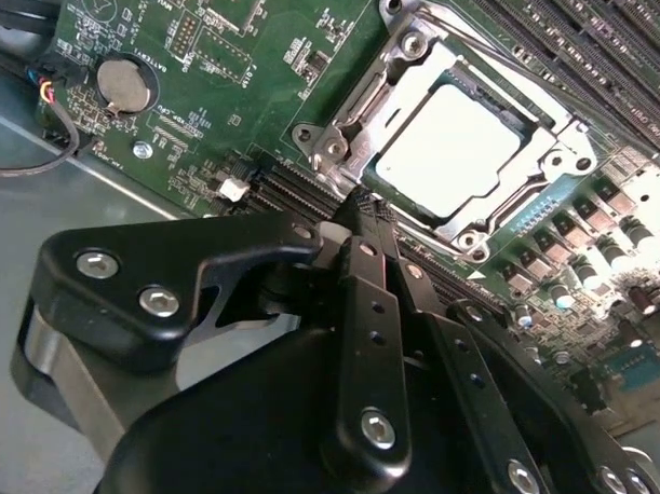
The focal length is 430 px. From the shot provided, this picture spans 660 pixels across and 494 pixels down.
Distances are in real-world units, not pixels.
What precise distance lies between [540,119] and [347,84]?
2.83 inches

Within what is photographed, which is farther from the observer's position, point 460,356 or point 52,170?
point 52,170

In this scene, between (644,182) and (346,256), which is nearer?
(346,256)

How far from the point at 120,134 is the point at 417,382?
15.8cm

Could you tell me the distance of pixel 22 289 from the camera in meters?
0.133

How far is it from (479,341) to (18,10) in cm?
20.1

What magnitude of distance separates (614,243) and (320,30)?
15.0 cm

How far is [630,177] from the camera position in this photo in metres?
0.165

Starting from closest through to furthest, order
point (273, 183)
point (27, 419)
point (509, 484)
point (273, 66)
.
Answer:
point (509, 484)
point (27, 419)
point (273, 66)
point (273, 183)

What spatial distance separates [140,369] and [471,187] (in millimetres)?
137

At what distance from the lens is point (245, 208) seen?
18.5 centimetres

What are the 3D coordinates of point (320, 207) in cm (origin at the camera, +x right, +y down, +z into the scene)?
(-0.4, -1.7, 18.5)

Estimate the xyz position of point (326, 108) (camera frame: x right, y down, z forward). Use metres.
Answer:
(-0.001, -0.053, 0.162)

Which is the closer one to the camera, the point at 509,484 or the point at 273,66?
the point at 509,484

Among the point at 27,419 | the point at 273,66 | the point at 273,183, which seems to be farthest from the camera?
the point at 273,183

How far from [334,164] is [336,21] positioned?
5.1 centimetres

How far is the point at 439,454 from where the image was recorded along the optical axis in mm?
71

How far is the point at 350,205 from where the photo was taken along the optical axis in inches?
5.90

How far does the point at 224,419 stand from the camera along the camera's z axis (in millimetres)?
61

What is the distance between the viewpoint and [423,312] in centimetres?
10.3

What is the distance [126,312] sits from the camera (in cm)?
6.6

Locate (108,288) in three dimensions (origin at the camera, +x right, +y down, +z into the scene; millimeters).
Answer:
(-35, 7, 68)

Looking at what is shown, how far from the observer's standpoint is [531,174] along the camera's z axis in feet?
0.545
